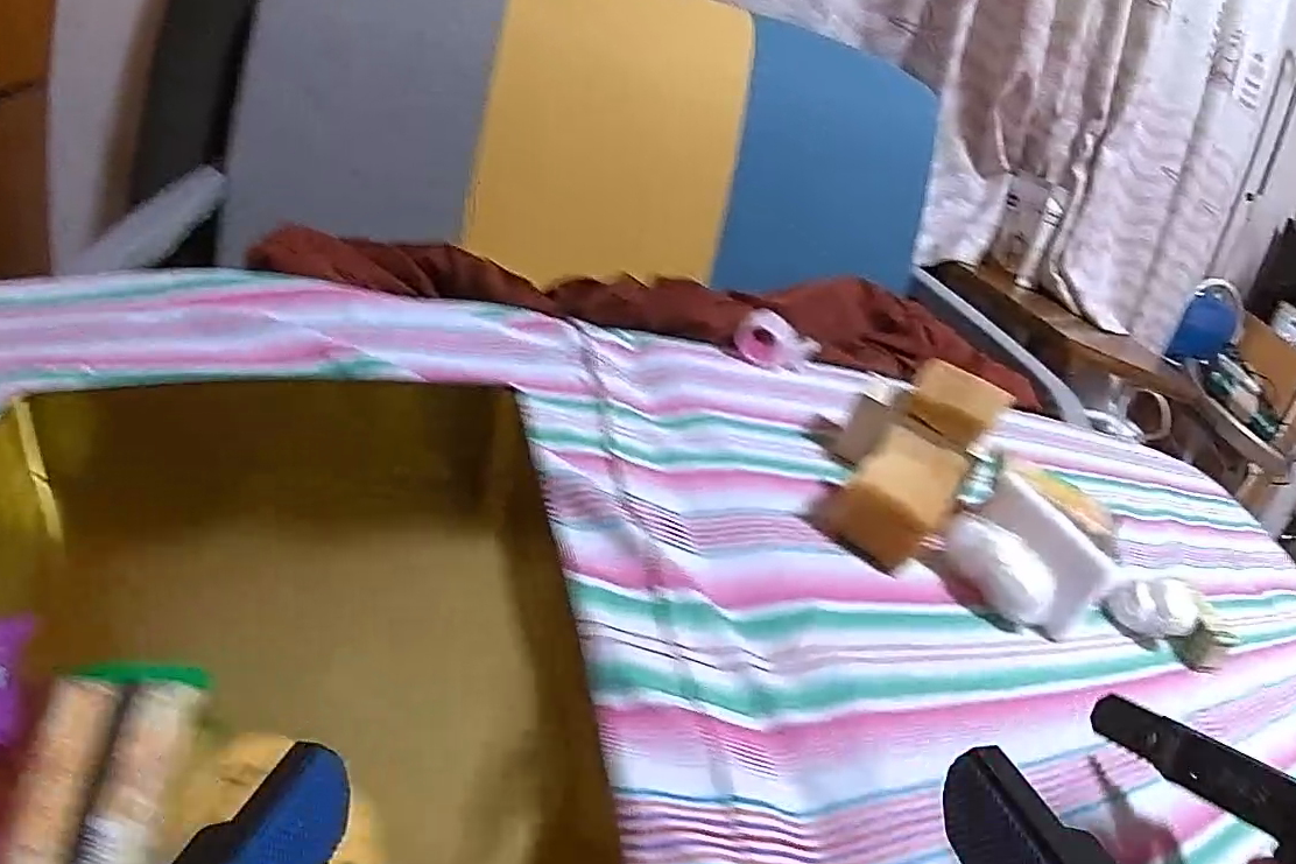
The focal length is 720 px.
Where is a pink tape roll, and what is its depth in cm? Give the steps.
Location: (770, 334)
Endpoints: (739, 323), (803, 363)
Apparent span = √((803 - 739)² + (363 - 323)²) = 75 px
Physical span ≈ 6.2 cm
Distance = focal length · physical span / apparent span = 720 · 6.2 / 75 = 59.5 cm
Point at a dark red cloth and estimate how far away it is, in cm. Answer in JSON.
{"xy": [649, 295], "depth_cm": 57.8}
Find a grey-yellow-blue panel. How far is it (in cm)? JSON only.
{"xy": [580, 119], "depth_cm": 90.1}
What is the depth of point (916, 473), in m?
0.39
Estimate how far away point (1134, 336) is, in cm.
146.9
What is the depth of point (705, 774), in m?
0.25
